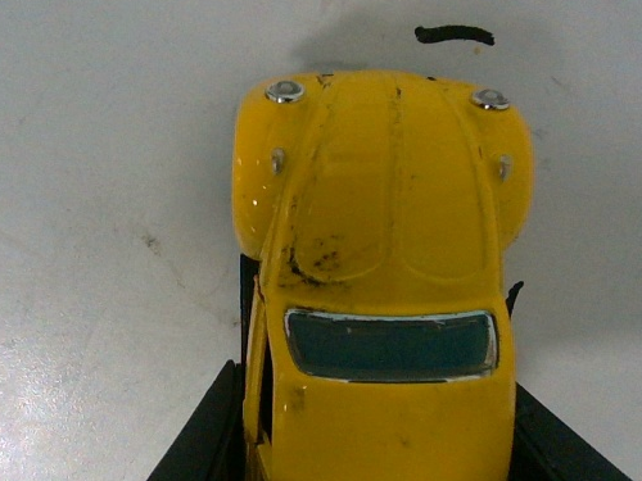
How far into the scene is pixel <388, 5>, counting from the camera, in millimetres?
approximately 97 millimetres
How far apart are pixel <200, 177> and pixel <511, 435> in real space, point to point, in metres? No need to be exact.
approximately 0.07 metres
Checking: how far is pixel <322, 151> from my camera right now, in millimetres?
approximately 74 millimetres
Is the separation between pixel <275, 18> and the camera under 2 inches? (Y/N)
N
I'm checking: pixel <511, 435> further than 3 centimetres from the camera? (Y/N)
Y
